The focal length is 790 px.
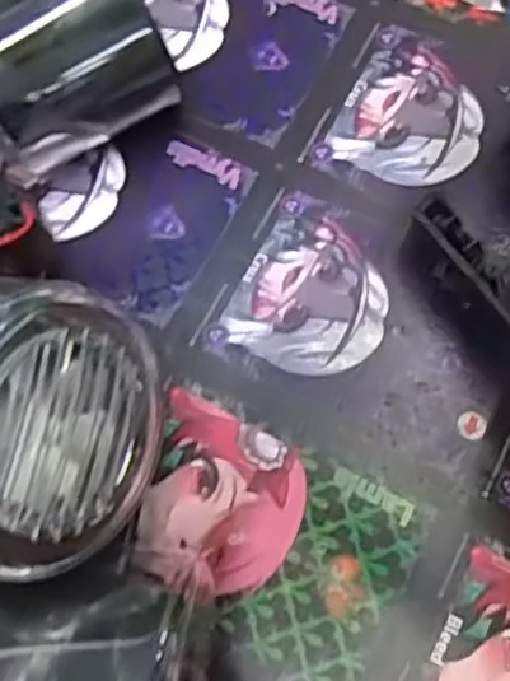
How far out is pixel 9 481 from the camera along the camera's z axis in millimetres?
158

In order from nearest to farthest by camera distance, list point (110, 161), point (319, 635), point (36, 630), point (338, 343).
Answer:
point (36, 630), point (319, 635), point (338, 343), point (110, 161)

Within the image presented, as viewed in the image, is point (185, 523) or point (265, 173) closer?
point (185, 523)

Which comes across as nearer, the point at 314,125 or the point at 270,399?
the point at 270,399

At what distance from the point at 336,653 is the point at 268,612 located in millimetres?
20

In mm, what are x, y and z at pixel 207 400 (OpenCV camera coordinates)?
(-13, 17, 225)

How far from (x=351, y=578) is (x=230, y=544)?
3.3 centimetres

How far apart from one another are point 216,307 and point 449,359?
6.9 cm

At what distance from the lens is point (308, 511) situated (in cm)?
21.3

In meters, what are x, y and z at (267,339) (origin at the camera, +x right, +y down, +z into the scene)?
(0.004, 0.000, 0.229)

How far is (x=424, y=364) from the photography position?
0.729ft

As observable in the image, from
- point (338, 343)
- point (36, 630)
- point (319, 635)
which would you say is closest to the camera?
point (36, 630)

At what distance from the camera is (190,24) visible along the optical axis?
0.859ft

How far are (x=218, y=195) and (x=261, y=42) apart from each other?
5.6 centimetres

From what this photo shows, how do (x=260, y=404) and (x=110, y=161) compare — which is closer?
(x=260, y=404)

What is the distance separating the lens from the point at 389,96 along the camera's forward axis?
9.69 inches

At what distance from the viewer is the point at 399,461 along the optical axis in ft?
0.706

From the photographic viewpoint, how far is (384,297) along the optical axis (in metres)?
0.228

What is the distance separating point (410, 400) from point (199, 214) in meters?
0.085

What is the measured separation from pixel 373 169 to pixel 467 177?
0.094 ft

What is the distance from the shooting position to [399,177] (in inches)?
9.38

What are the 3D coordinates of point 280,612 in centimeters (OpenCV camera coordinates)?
(0.7, 7.1, 20.8)

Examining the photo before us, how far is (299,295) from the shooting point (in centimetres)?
23.2
